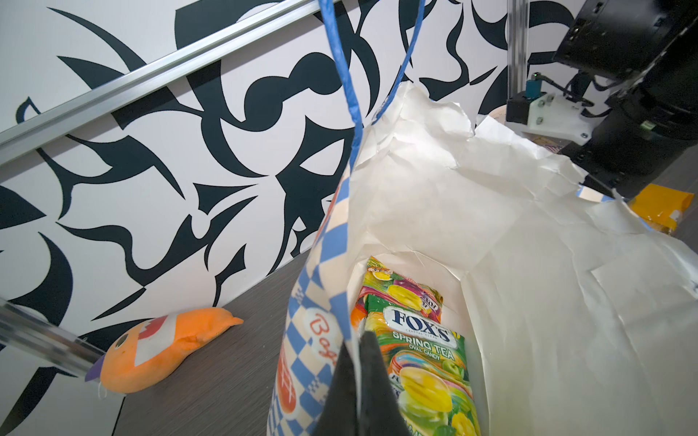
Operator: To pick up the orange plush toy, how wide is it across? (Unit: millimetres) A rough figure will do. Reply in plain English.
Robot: The orange plush toy: about 96 mm.
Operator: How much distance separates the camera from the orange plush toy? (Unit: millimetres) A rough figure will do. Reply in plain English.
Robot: I'd say 406 mm.
